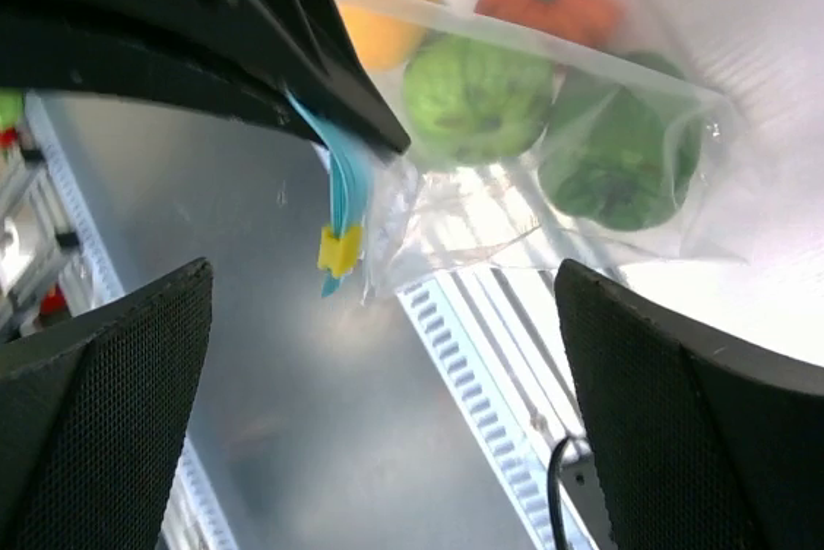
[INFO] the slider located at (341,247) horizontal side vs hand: Left.
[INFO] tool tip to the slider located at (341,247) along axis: 0.7 inches.
